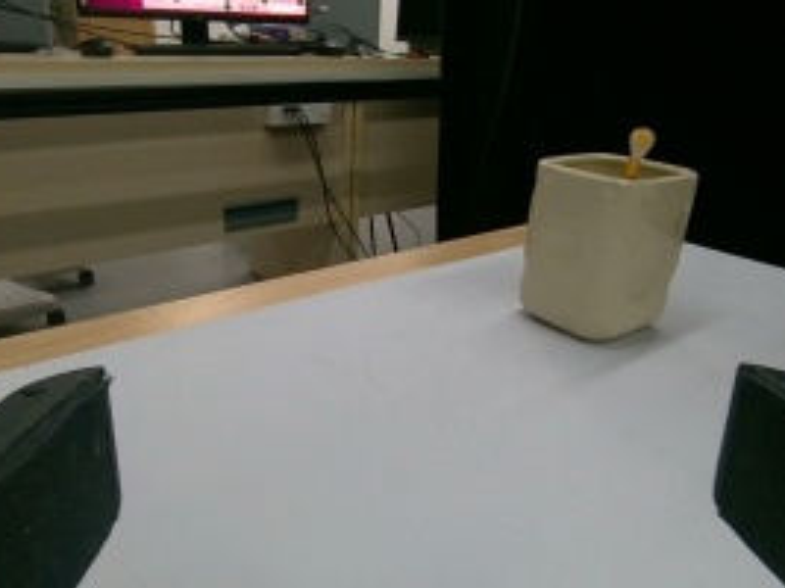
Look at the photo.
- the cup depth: 0.382 m.
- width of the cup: 0.098 m.
